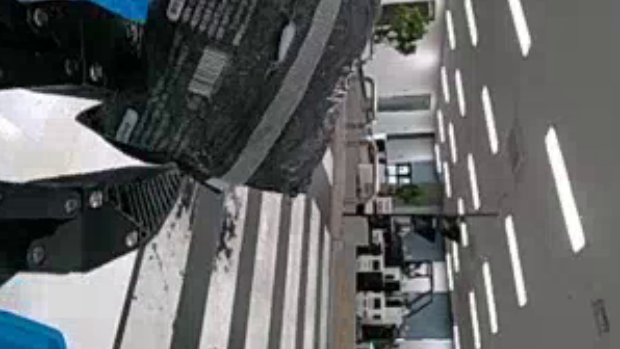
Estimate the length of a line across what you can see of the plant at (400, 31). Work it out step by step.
Actual span ~ 88.0 cm
Edge pixels: (392, 45), (415, 8)
Span in the image = sqrt((415 - 392)**2 + (45 - 8)**2) = 44 px
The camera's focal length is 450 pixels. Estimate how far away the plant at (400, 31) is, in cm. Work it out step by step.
Depth = focal length * actual span / span in the image = 450 * 88.0 / 44 = 900.0 cm
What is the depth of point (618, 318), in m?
3.46
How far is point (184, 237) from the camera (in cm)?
228.9
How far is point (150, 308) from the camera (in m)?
1.95
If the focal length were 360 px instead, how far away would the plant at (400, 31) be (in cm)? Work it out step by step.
Depth = focal length * actual span / span in the image = 360 * 88.0 / 44 = 720.0 cm
